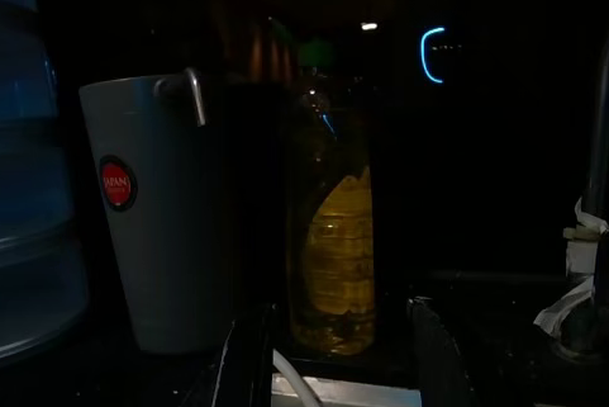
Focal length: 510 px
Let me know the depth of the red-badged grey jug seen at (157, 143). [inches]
around 16.7 inches
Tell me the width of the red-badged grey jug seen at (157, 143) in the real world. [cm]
around 10.9 centimetres
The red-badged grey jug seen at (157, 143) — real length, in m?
around 0.241 metres
